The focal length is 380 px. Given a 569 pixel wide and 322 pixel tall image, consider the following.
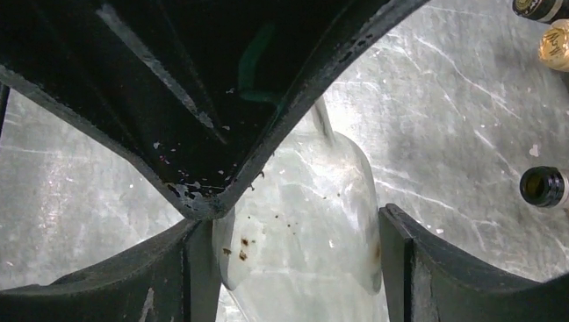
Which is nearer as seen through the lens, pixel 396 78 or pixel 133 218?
pixel 133 218

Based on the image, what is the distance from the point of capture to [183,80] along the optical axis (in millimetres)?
74

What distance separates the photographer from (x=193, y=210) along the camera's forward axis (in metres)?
0.106

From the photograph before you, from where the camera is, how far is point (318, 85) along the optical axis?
6.9 cm

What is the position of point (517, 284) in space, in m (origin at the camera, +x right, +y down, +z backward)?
(0.043, 0.023, -0.065)

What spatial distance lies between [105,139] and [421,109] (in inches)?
11.69

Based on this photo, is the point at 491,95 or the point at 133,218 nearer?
the point at 133,218

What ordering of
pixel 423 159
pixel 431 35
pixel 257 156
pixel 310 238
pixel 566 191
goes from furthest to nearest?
pixel 431 35
pixel 423 159
pixel 566 191
pixel 310 238
pixel 257 156

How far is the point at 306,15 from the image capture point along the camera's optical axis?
6.1 centimetres

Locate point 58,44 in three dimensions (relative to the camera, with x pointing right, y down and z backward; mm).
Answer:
(-38, -20, -68)

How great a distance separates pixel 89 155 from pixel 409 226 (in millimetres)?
233

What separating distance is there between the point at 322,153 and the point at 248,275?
0.160 ft

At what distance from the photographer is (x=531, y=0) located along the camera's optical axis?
274mm

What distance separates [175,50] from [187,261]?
56mm

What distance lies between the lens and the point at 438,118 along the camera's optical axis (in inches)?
13.06

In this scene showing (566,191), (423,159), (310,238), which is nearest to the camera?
(310,238)

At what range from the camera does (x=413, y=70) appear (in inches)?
13.22

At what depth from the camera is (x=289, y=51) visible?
6.7 centimetres

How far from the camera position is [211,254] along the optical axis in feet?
0.402

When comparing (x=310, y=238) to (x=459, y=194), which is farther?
(x=459, y=194)

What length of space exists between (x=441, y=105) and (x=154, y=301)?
0.315 m

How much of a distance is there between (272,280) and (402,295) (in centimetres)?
4.6

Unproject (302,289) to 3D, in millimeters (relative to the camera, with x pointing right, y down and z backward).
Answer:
(6, 45, -132)
